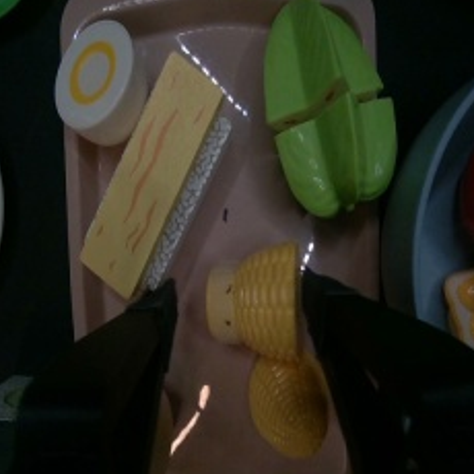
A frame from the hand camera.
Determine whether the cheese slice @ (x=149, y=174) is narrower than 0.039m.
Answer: Yes.
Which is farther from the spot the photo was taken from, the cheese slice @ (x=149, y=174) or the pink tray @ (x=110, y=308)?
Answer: The pink tray.
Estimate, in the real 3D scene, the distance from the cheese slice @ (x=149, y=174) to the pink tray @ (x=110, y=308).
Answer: About 6.6cm.
